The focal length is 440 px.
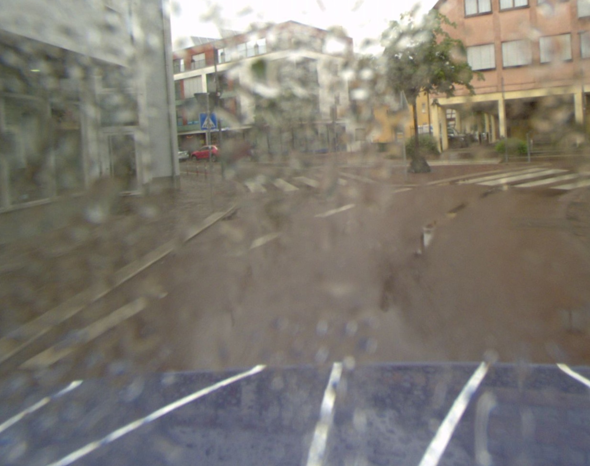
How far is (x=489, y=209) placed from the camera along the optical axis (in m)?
8.69

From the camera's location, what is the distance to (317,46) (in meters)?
39.8

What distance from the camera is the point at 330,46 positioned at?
142ft

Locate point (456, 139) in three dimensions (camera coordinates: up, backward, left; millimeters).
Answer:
(6389, -28728, -11251)

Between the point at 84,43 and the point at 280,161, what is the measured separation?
26.6m

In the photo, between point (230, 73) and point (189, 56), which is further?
point (189, 56)

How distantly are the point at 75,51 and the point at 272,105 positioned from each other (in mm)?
30071

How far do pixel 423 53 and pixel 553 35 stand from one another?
11.5m

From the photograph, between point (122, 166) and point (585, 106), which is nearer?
point (122, 166)

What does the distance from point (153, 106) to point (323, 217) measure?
1021cm

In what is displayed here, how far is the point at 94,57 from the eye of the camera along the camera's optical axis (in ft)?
28.1

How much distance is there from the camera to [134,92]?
14.1 meters

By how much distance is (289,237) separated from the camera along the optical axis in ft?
26.0

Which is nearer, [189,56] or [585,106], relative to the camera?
[585,106]

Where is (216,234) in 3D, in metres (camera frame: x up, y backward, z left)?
(0.01, -8.86, 1.47)

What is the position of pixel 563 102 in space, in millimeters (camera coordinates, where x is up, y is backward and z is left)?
(9150, -28430, -19369)

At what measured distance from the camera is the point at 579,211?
8.05m

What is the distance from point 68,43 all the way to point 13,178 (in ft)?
9.63

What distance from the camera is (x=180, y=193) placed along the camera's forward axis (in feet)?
57.4

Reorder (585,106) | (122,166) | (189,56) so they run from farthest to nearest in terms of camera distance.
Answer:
(189,56)
(585,106)
(122,166)

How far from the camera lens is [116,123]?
16.7 metres

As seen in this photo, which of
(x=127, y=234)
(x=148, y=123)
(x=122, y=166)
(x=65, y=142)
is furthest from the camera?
(x=122, y=166)

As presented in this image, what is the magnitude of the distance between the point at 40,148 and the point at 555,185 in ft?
40.5
